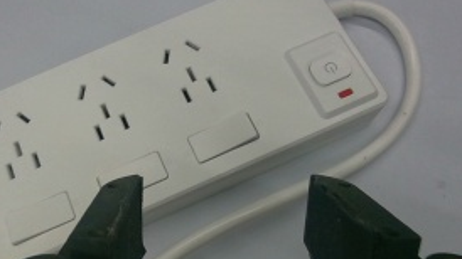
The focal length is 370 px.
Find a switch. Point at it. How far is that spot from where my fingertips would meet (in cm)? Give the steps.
Where the fingertips would meet: at (220, 202), depth ≈ 11.2 cm
Switch: at (233, 133), depth ≈ 16.2 cm
Ahead = object depth − fingertip depth = 16.2 − 11.2 = 5.0 cm
Right of the fingertips ≈ 1.0 cm
Down from the fingertips ≈ -2.7 cm
Distance = √(ahead² + right² + down²) = √(5.0² + 1.0² + (-2.7)²) = 5.8 cm
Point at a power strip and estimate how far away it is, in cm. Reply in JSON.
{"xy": [196, 103], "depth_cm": 16.8}
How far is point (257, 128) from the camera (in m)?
0.163
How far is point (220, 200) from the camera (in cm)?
18.1
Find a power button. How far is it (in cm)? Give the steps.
Pixel: (329, 68)
Edge pixels: (312, 76), (348, 61)
Apparent size = √((348 − 312)² + (76 − 61)²) = 39 px
True size ≈ 1.8 cm
Distance from the camera = focal length × true size / apparent size = 370 × 1.8 / 39 = 17.1 cm
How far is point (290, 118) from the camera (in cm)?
16.3
